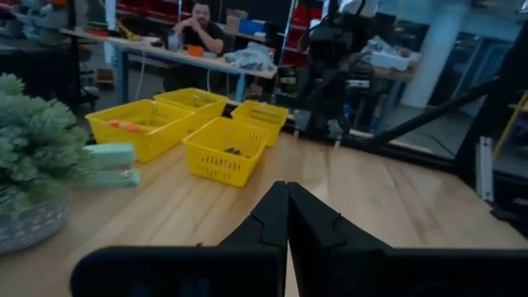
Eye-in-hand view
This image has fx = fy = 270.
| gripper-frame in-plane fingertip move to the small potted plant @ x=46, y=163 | 19.0 cm to the left, then 2.8 cm down |
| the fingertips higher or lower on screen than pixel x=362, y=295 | higher |
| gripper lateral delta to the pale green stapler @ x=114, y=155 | 20.4 cm to the left |
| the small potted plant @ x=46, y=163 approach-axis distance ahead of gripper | 10.3 cm |
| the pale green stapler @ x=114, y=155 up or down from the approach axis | down |
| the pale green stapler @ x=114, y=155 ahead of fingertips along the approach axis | 21.9 cm |
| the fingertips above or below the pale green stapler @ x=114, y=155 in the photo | below |
